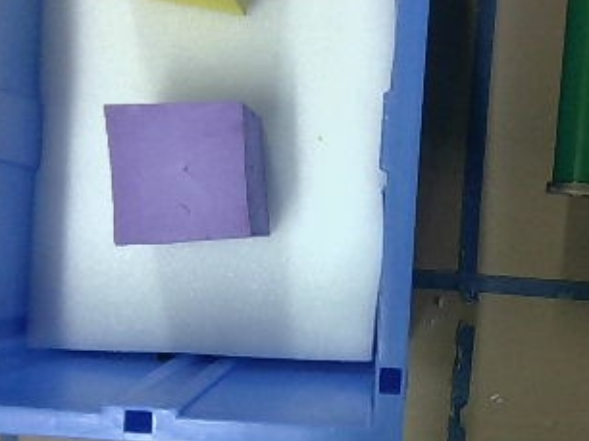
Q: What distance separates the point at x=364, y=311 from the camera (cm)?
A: Approx. 43.0 cm
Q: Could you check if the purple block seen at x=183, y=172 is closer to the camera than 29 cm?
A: Nope
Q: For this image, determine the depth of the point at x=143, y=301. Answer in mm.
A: Approx. 440 mm
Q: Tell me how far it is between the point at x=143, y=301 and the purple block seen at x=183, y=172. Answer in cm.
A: Approx. 8.7 cm
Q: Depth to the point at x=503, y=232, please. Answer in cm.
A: Approx. 45.8 cm
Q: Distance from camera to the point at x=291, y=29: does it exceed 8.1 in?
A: Yep
